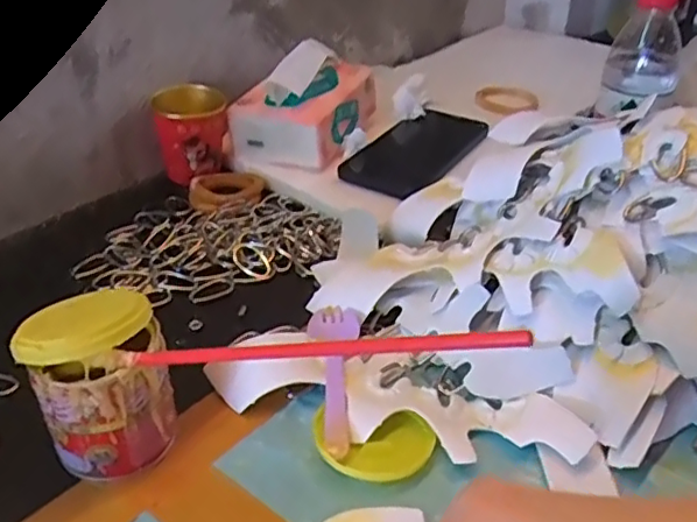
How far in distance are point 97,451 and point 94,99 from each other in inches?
13.32

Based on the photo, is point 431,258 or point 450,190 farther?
point 450,190

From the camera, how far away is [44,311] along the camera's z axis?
34.0 centimetres

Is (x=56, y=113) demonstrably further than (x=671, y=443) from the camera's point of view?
Yes

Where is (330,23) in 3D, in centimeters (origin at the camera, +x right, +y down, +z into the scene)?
(-2.0, -26.8, 76.0)

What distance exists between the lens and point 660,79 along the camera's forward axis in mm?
579

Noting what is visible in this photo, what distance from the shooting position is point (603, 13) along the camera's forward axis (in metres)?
0.952

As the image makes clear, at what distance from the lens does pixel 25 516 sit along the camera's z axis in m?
0.337

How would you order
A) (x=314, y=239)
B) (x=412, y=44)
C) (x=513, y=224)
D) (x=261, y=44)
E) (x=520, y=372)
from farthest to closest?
(x=412, y=44), (x=261, y=44), (x=314, y=239), (x=513, y=224), (x=520, y=372)

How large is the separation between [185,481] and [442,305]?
0.185 meters

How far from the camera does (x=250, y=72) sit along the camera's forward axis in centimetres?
68.3

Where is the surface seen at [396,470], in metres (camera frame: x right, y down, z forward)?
(0.025, 0.109, 0.351)

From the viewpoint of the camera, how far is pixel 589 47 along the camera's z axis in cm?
91.4

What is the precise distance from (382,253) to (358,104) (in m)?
0.229

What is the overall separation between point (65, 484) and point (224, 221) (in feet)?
0.833

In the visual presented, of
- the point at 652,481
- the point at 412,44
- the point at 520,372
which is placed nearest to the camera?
the point at 652,481

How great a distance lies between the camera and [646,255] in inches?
15.13

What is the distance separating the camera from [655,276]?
0.380m

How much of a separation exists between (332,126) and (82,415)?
363 mm

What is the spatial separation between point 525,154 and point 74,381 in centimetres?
32.8

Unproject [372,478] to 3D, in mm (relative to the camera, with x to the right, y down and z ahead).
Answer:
(12, 112, 346)

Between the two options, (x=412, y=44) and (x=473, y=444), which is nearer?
(x=473, y=444)

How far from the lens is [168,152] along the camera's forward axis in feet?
2.007
